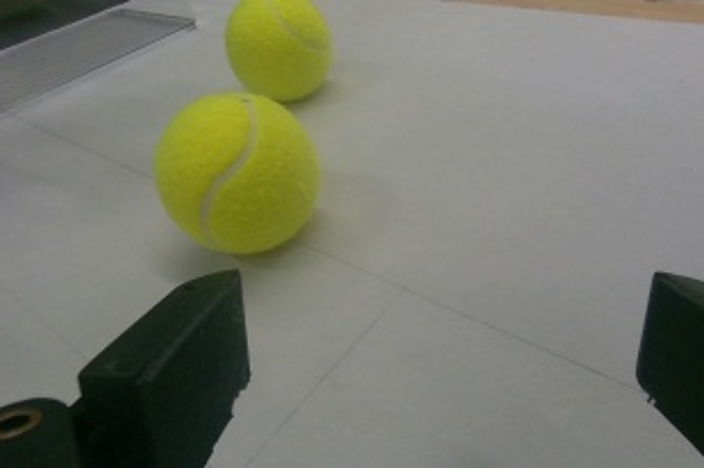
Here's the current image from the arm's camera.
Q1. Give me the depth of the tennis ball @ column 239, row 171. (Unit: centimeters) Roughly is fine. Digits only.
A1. 18

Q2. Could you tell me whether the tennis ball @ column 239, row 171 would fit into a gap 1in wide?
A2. no

